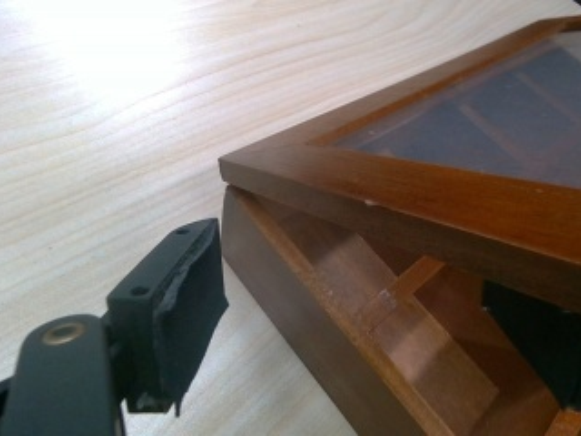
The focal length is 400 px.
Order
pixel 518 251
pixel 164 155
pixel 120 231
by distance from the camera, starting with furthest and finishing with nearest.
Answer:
pixel 164 155
pixel 120 231
pixel 518 251

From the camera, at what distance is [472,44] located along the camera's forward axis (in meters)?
0.341

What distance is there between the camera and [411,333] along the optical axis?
181 millimetres

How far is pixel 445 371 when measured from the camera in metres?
0.174

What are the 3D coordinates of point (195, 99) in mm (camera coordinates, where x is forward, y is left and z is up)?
(237, 56, 70)

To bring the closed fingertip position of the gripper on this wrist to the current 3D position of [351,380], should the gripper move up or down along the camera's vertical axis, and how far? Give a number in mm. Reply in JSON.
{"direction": "down", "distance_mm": 48}

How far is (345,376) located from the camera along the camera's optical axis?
0.443 ft

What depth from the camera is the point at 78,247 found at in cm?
17.6

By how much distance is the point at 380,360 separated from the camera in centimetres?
10.6

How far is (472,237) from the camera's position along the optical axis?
0.067 m

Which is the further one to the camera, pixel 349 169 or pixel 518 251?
pixel 349 169

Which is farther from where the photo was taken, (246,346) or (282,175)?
(246,346)

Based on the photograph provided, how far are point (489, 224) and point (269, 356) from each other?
4.76 inches

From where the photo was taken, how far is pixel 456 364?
0.578 ft

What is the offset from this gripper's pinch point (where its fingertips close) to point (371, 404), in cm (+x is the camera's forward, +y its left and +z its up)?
(1.6, -1.0, -5.4)

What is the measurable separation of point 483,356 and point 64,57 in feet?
0.908

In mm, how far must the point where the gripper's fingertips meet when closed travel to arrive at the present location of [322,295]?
18

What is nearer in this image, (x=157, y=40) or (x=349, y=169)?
(x=349, y=169)

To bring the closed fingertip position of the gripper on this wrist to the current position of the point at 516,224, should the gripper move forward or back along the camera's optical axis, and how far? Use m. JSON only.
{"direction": "back", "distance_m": 0.046}

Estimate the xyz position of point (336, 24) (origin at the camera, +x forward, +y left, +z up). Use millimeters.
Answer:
(311, -37, 154)

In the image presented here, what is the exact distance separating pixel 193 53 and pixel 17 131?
0.111m

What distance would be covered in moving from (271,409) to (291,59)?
0.222 meters

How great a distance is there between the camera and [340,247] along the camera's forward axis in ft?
0.641

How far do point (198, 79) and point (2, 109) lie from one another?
10.2cm

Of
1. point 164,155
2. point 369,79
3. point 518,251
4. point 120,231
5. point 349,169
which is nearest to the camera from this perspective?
point 518,251

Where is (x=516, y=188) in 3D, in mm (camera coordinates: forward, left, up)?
(78, -47, 6)
